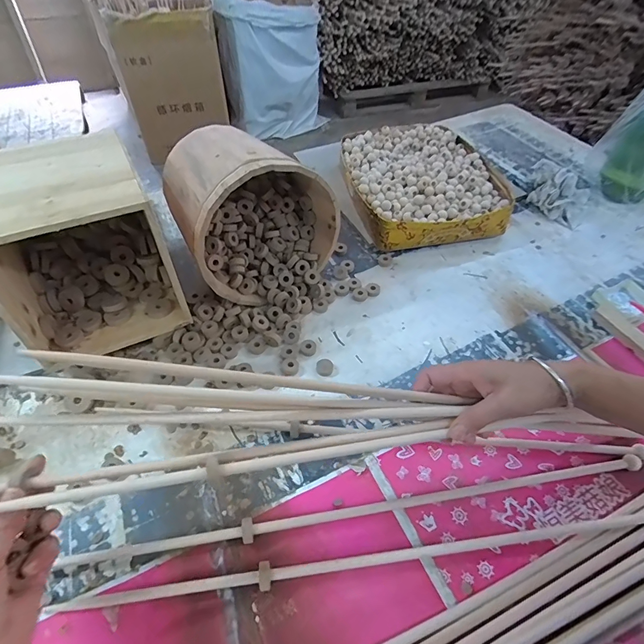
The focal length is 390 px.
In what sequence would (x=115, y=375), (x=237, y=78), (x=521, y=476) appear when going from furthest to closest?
(x=237, y=78)
(x=115, y=375)
(x=521, y=476)

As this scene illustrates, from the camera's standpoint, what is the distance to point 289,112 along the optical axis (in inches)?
84.36

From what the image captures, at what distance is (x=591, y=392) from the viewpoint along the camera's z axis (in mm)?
361

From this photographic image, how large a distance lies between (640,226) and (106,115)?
2.662 m

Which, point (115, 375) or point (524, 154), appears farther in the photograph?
point (524, 154)

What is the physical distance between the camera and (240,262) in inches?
24.72

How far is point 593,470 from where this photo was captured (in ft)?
1.553

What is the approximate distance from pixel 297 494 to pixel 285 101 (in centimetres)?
214.5

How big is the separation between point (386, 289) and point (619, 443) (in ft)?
1.262

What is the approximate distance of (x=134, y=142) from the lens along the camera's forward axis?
7.253 ft

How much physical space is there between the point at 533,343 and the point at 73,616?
66.4cm

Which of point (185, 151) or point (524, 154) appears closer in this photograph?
point (185, 151)

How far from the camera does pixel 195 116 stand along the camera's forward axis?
1907 mm

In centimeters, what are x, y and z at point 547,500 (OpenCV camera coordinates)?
(26.5, 21.0, 45.6)

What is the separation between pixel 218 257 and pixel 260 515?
37.6cm

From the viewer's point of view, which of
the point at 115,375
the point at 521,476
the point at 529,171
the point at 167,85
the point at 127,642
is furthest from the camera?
the point at 167,85

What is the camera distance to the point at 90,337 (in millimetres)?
554

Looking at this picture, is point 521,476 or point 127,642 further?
point 521,476

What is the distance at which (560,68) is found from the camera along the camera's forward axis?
1342mm

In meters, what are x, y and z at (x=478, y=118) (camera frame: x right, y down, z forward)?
(0.436, -0.569, 1.085)

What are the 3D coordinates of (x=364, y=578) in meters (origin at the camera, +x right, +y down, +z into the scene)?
(0.044, 0.268, 0.405)

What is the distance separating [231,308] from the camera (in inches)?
24.44

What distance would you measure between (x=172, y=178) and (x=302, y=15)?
5.684ft
